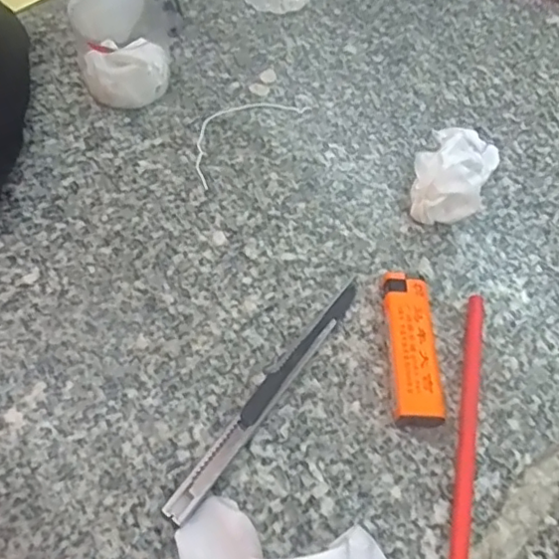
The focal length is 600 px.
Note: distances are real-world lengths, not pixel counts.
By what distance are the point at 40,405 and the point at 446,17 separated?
15.94 inches

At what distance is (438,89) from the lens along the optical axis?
1.386 feet

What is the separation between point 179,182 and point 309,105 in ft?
0.355

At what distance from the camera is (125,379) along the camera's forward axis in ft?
0.939

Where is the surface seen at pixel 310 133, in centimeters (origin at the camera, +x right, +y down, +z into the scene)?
(2.0, -9.4, 38.8)

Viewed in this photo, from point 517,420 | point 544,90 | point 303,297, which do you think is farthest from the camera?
point 544,90

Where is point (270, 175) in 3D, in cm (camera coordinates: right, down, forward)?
(-0.6, -6.3, 36.5)

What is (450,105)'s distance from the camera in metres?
0.412

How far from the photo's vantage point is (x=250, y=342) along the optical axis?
0.302 metres

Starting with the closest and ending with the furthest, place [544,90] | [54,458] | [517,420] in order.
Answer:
1. [54,458]
2. [517,420]
3. [544,90]

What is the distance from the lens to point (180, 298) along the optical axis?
0.313 m

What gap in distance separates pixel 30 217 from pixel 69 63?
13.4 centimetres

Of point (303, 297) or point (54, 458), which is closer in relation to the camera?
point (54, 458)

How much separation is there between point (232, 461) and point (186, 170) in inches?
7.02

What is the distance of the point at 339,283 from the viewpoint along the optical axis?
12.80 inches

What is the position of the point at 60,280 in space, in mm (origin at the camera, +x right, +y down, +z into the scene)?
(-115, 1, 314)

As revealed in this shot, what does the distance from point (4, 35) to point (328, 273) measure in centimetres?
25.6

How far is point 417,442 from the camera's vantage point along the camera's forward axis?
0.280m

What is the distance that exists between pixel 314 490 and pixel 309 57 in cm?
30.3

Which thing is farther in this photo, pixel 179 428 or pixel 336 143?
pixel 336 143

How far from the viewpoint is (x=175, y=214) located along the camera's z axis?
1.125ft

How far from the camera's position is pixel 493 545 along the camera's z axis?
257 mm

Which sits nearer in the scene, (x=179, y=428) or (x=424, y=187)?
(x=179, y=428)
